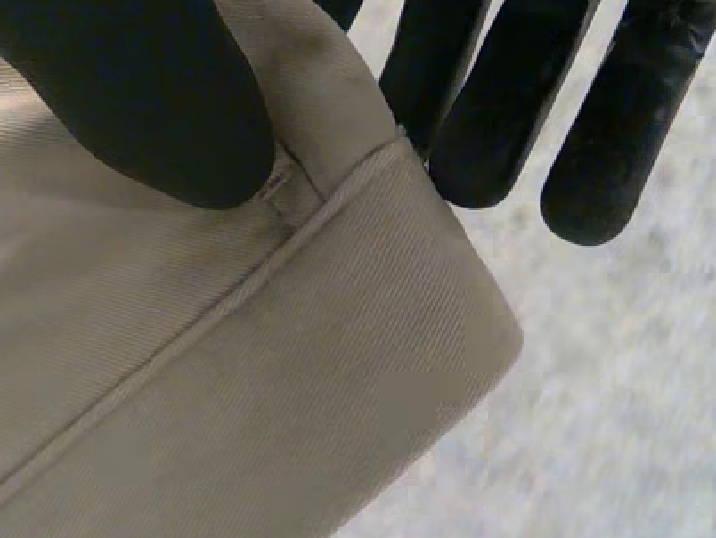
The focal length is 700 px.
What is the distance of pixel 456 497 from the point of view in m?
0.57

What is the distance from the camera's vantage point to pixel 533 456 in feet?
1.81

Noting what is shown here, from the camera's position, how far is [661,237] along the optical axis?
52.6 centimetres

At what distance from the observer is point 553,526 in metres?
0.54

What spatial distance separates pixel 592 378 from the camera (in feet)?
1.77

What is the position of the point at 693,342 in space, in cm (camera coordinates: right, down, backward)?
(24.8, 5.4, -51.5)

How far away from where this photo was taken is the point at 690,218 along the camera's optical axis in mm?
520

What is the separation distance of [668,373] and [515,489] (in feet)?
0.48

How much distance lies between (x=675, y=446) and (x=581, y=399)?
73 mm

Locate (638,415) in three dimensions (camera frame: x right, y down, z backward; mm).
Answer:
(210, 109, -526)

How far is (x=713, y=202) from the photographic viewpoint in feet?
1.69

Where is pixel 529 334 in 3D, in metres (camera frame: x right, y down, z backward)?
(0.136, 0.051, -0.557)

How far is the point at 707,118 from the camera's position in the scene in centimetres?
51.9

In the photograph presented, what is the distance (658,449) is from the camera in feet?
1.71

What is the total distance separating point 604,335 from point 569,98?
191mm
